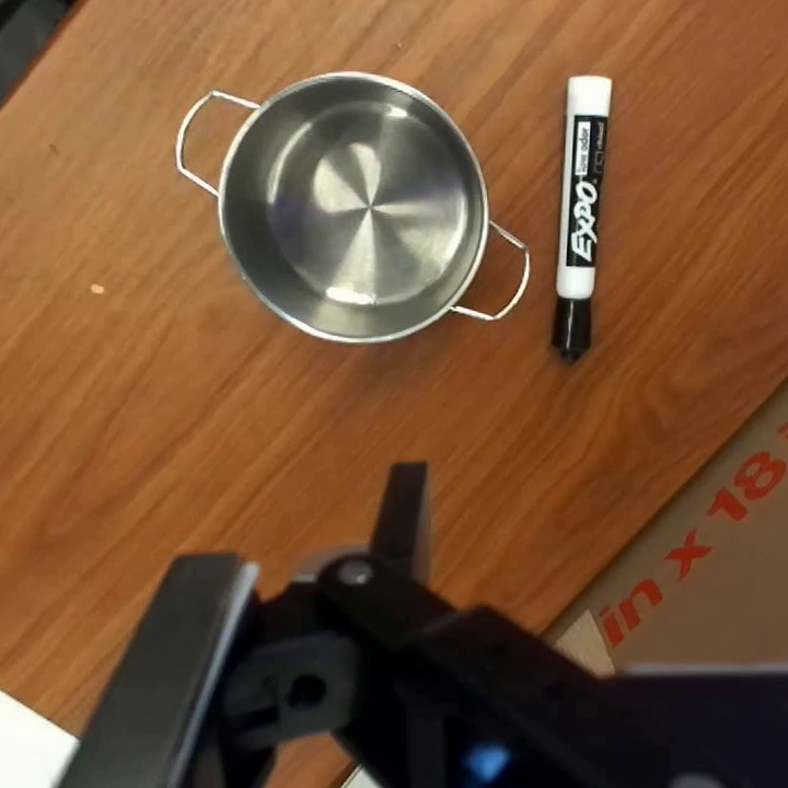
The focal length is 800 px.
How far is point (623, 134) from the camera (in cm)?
35.3
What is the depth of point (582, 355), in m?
0.367
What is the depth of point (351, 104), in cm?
33.5
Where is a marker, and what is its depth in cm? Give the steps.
Position in the image: (591, 89)
Edge pixels: (572, 360), (590, 75)
Size in the image = √((590 − 572)² + (360 − 75)²) = 286 px
True size ≈ 12.1 cm
Depth = focal length × true size ÷ size in the image = 800 × 12.1 ÷ 286 = 33.8 cm
